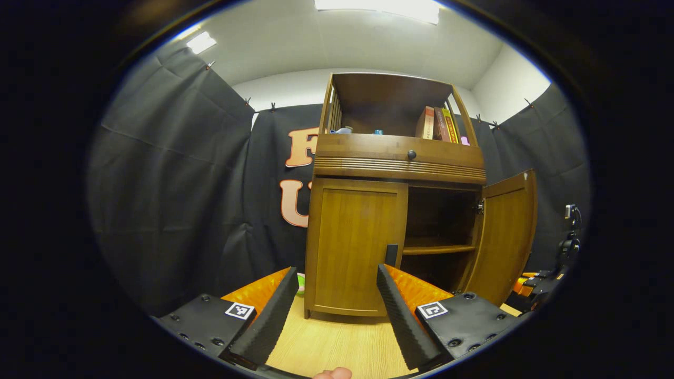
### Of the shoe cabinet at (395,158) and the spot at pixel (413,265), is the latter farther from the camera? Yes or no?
yes

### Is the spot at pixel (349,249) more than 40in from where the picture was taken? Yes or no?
no

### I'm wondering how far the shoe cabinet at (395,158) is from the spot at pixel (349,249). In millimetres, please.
335

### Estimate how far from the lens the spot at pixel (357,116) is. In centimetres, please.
88.8

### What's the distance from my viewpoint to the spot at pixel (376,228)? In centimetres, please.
46.5

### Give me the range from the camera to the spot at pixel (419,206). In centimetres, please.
79.3

